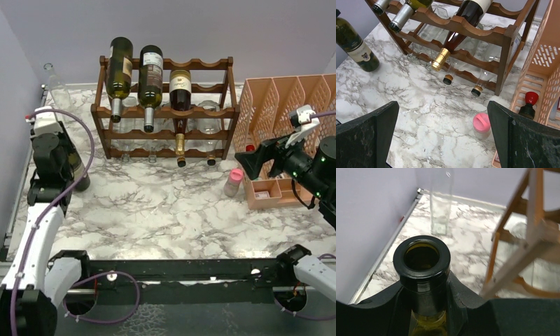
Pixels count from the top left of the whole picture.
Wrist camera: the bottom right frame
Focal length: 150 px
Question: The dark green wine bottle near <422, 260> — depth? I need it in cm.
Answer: ~9.6 cm

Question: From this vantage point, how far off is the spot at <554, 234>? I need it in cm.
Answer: ~15.4 cm

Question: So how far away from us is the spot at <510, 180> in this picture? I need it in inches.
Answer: ~19.7 in

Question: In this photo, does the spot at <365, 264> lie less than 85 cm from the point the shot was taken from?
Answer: yes

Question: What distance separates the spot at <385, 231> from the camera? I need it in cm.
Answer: ~46.8 cm

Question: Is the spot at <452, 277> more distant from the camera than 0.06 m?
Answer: yes

